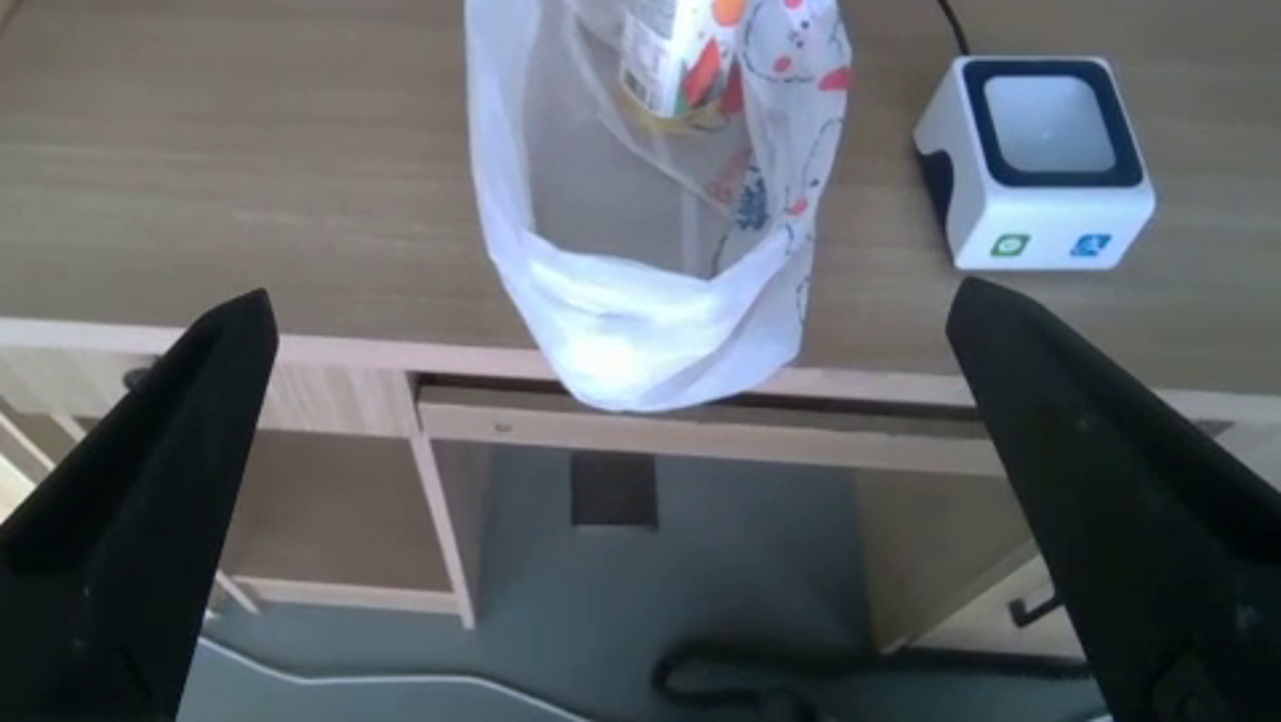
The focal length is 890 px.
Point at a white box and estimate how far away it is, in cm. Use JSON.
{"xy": [1039, 185], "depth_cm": 46.5}
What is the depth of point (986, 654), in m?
1.028
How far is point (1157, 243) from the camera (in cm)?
51.7
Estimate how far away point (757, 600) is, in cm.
110.8
